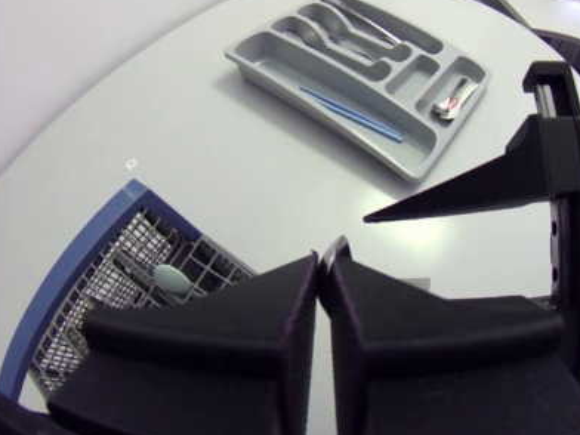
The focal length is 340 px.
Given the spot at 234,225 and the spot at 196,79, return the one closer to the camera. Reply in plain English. I'd say the spot at 234,225.
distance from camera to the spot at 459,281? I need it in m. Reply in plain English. I'd say 0.348 m.
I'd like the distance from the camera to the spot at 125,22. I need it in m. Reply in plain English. Roughly 0.543 m.
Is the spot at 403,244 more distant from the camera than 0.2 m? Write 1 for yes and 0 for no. 1
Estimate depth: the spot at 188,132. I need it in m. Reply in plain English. The depth is 0.481 m.
